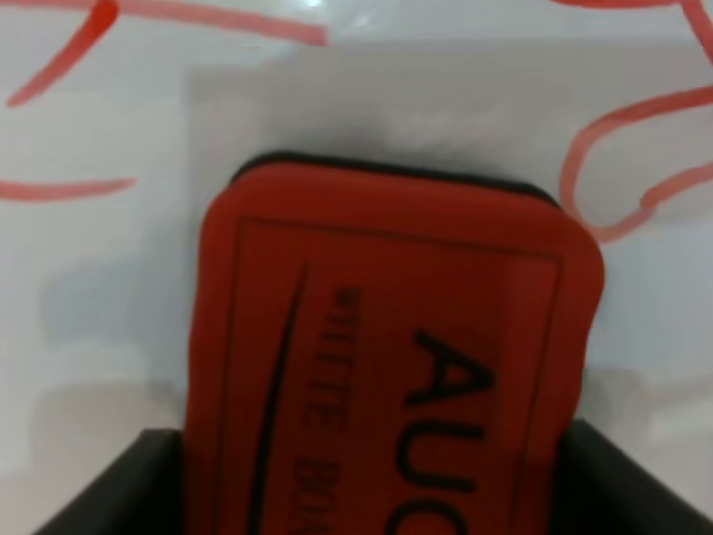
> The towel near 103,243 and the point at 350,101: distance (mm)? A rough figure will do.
I can't see the towel here.
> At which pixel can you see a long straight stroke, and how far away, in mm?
191,14, 120 millimeters
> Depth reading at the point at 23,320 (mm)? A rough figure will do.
The camera is 135 millimeters from the point at 23,320.
